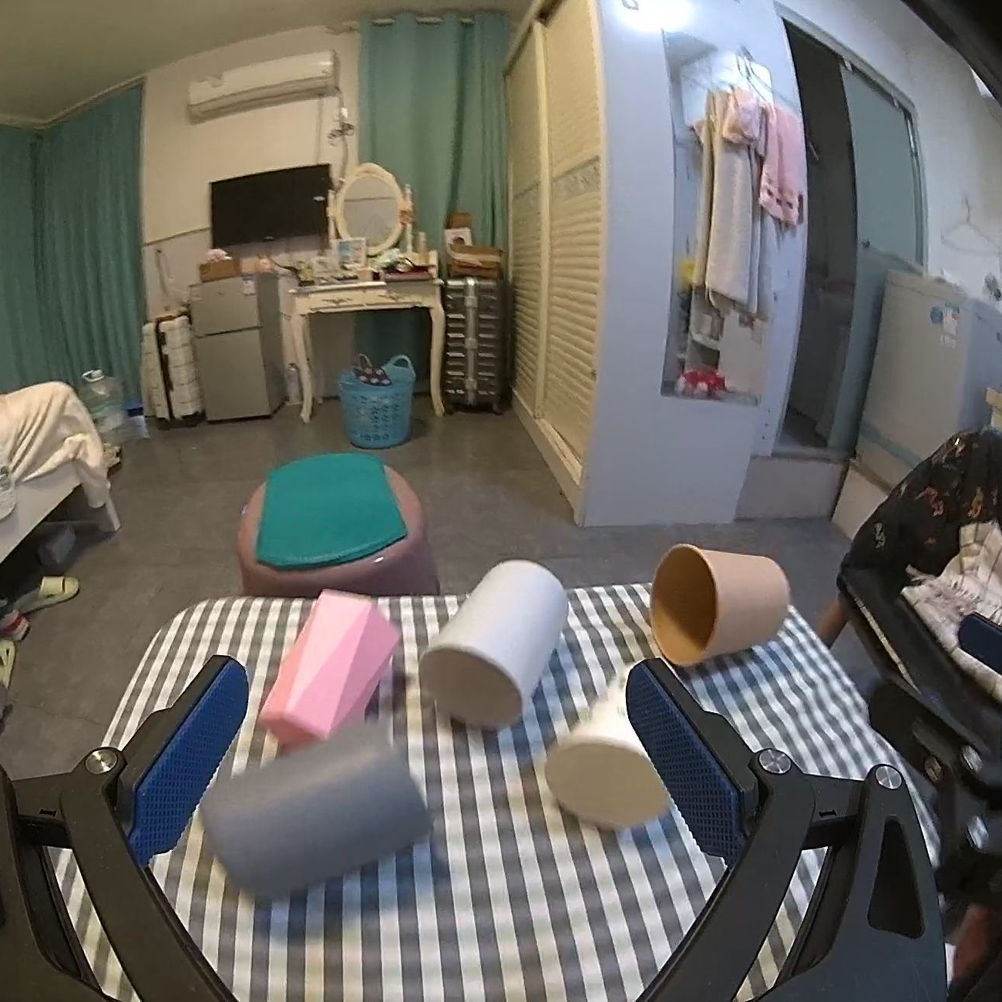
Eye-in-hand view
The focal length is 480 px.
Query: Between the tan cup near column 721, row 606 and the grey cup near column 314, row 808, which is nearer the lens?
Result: the grey cup
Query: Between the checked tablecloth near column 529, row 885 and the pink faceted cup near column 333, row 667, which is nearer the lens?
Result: the checked tablecloth
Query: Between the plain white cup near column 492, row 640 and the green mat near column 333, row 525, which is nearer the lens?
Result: the plain white cup
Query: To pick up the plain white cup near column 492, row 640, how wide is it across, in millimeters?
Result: 64 mm
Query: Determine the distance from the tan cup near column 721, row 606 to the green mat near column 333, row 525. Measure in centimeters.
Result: 45.1 cm
